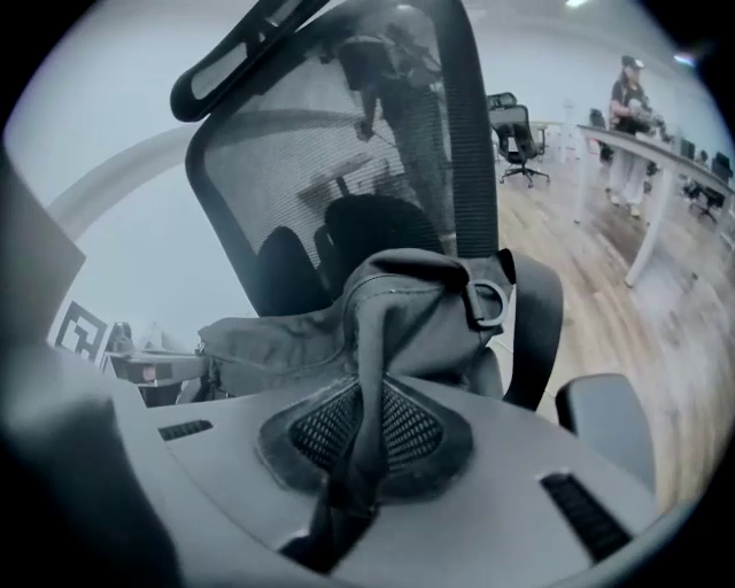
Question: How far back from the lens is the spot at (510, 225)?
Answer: about 108.3 centimetres

